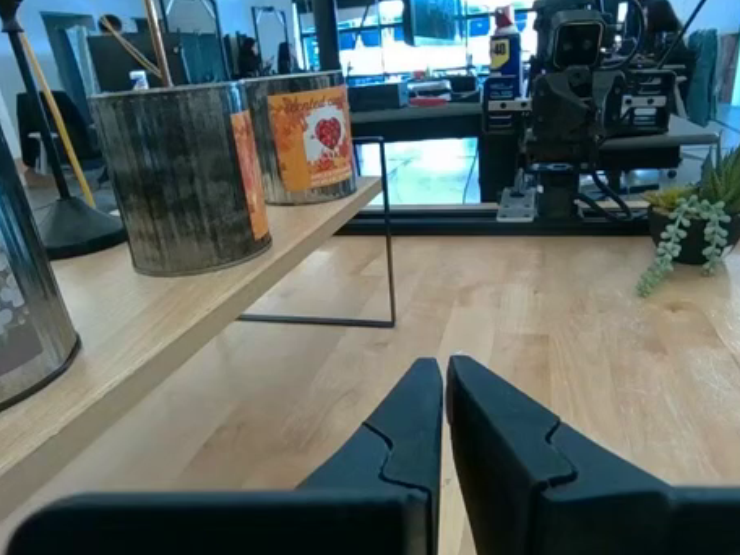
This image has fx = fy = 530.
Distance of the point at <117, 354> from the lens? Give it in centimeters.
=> About 20 cm from the camera.
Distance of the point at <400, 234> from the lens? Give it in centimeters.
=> About 78 cm from the camera.
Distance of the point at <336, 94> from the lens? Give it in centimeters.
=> About 37 cm from the camera.
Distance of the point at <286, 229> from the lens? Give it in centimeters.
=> About 33 cm from the camera.
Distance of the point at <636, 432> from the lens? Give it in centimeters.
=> About 34 cm from the camera.
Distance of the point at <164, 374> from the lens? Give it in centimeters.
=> About 20 cm from the camera.
